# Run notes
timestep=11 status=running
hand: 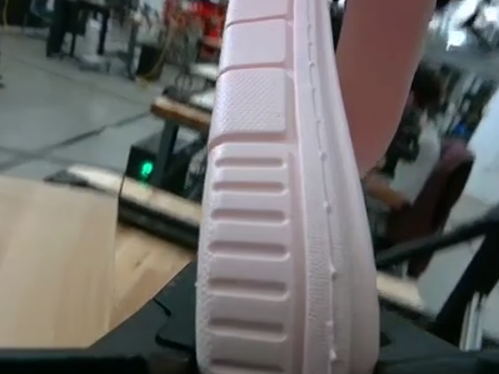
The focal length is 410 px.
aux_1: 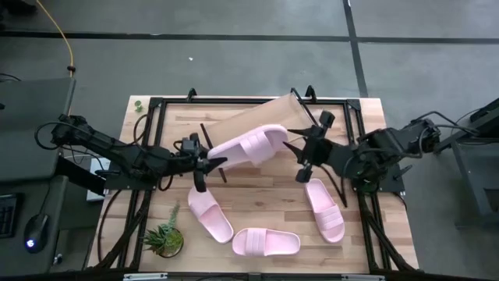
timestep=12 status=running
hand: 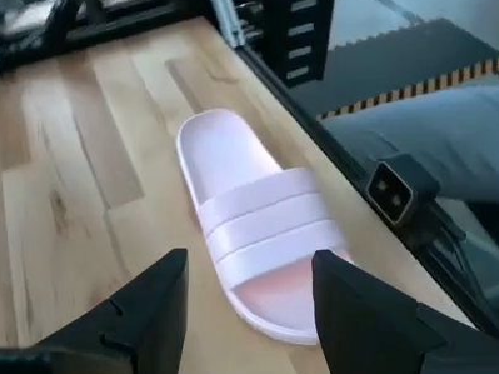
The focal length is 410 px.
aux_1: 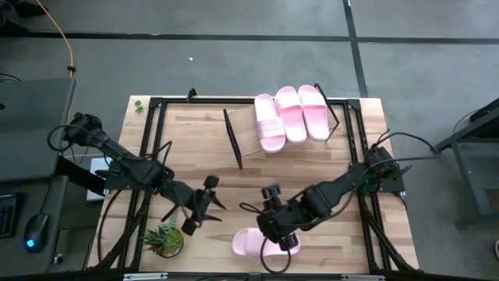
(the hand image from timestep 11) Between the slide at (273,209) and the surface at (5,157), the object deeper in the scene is the surface at (5,157).
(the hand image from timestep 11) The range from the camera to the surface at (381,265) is 0.655 metres.
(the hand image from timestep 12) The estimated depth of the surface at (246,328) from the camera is 0.307 metres.
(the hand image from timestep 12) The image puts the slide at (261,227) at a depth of 0.305 metres.
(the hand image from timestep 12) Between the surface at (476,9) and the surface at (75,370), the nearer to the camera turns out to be the surface at (75,370).
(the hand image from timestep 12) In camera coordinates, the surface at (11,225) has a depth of 0.372 metres.
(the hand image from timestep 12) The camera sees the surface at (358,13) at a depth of 2.504 metres.
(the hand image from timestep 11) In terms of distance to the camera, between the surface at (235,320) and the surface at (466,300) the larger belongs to the surface at (466,300).
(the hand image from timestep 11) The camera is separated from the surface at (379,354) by 0.057 metres.
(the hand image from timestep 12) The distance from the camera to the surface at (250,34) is 0.689 metres.
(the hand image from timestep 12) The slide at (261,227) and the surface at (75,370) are 0.265 metres apart.
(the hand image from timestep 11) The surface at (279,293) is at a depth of 0.061 metres.
